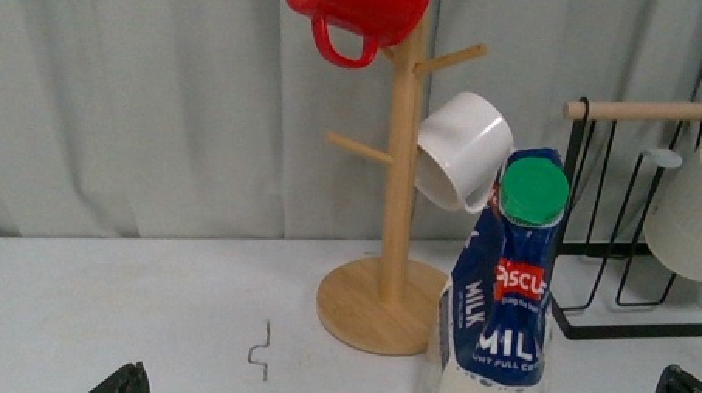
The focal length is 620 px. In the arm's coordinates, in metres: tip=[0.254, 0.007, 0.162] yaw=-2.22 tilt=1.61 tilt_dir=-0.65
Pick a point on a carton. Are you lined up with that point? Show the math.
Carton: pixel (498, 339)
Going straight down, the gripper lands: below the image
Offset right in the image ≈ 0.073 m
Offset up in the image ≈ 0.155 m
Image right, in the arm's axes = (cos(yaw), sin(yaw)) = (cos(-2.22), sin(-2.22)) = (-0.605, -0.797)
Image up, in the arm's axes = (-sin(yaw), cos(yaw)) = (0.797, -0.605)
Move = offset right * image right + offset up * image up = 0.073 * (-0.605, -0.797) + 0.155 * (0.797, -0.605) = (0.079, -0.152) m
New position = tip + move = (0.254, 0.007) + (0.079, -0.152) = (0.333, -0.145) m
Length of the move = sqrt(0.079^2 + (-0.152)^2) = 0.171 m
Lined up (within 0.02 m)? 0.171 >= 0.02, so no
